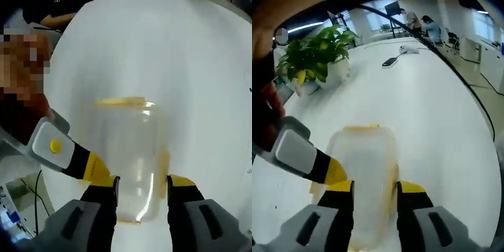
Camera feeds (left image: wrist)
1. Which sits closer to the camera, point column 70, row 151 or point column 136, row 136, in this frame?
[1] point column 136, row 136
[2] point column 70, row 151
2
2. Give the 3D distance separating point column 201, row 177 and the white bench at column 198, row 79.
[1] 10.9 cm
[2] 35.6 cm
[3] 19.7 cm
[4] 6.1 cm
3
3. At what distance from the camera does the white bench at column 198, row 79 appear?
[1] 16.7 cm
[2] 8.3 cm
1
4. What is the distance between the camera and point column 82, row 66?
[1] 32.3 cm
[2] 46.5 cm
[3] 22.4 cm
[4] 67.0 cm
3
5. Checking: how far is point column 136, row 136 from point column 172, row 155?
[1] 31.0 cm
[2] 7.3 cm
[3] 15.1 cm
2
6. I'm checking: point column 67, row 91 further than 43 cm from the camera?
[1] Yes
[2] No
2
